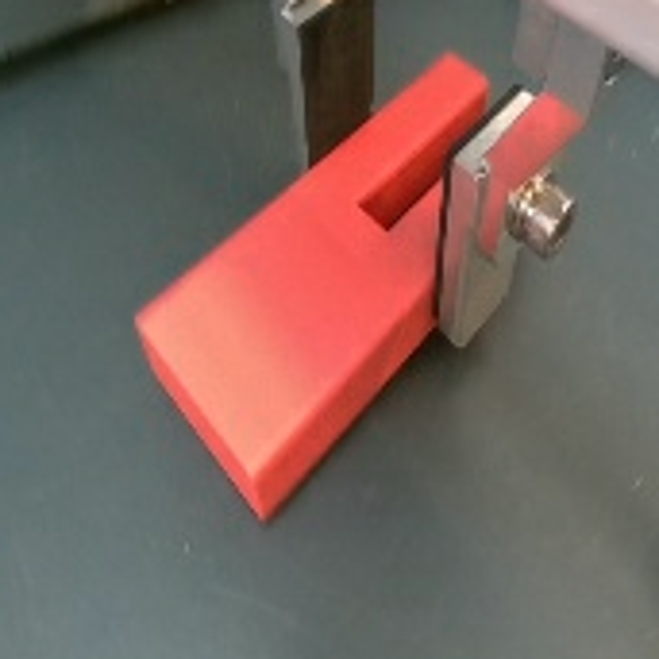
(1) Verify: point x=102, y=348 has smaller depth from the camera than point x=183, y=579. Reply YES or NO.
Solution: NO
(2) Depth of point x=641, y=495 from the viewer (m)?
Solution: 0.128
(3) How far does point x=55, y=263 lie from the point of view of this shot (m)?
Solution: 0.154
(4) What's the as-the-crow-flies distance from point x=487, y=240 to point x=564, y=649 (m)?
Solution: 0.061
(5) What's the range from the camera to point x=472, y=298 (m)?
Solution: 0.127
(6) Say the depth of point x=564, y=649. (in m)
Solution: 0.112
